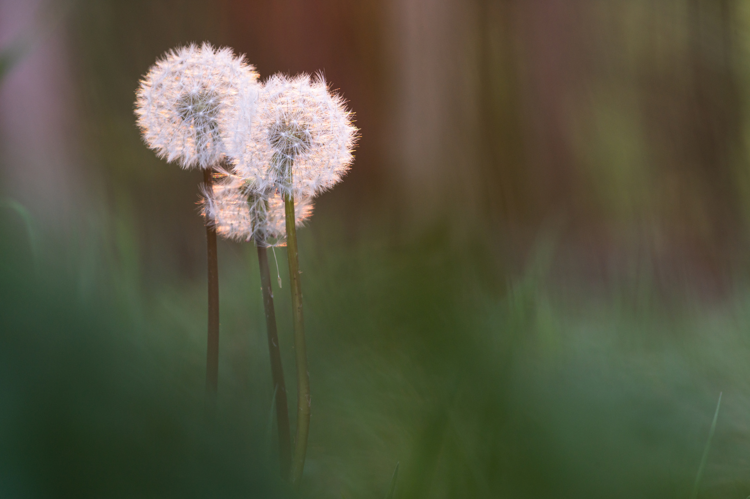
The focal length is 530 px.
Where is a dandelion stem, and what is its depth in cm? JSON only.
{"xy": [298, 343], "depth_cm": 16.9}
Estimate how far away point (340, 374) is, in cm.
14.9
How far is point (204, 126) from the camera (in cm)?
24.8
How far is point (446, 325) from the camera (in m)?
0.14
